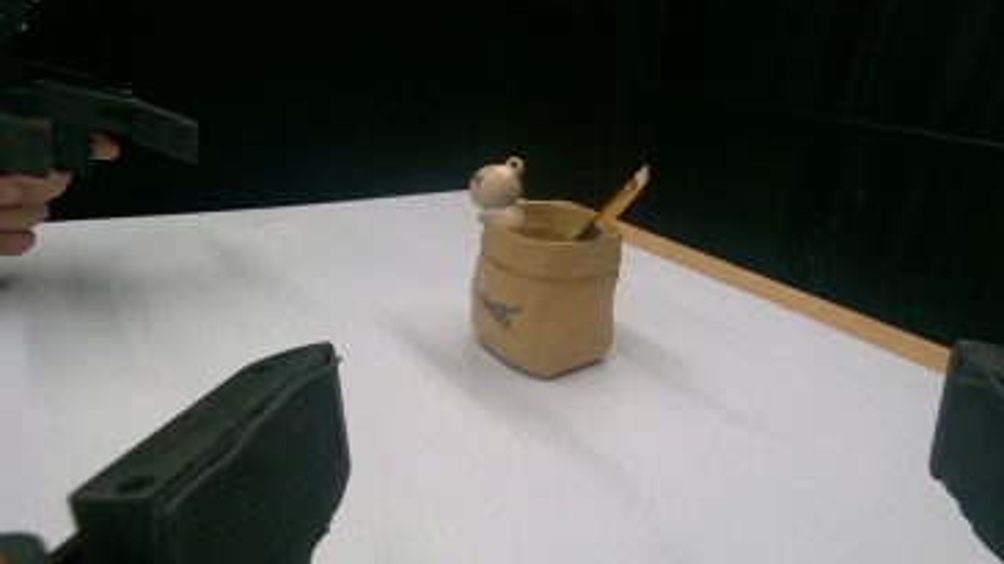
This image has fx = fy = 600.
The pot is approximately 0.075 m in width.
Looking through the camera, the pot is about 0.300 m away.
